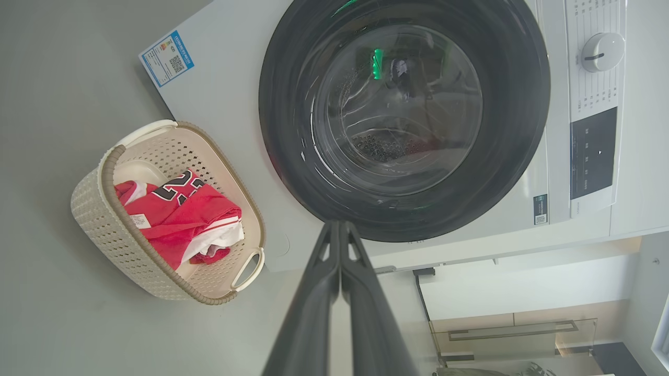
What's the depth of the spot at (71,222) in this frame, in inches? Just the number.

14.0

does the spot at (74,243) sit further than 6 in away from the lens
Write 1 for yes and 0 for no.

1

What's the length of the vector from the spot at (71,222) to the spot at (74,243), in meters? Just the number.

0.030

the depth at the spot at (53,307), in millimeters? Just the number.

324

